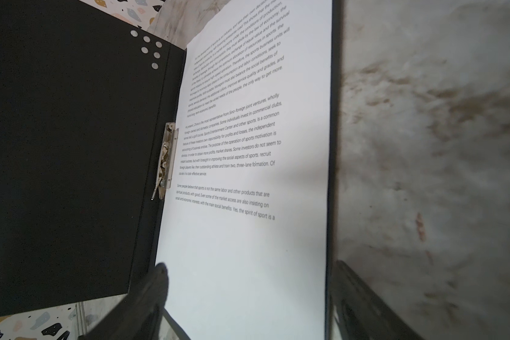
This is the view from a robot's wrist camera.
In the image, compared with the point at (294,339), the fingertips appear higher.
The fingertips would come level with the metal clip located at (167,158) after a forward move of 17 cm.
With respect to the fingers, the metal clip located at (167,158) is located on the left.
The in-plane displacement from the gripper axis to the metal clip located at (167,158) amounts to 10 cm left and 3 cm down.
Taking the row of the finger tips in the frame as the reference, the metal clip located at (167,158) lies above it.
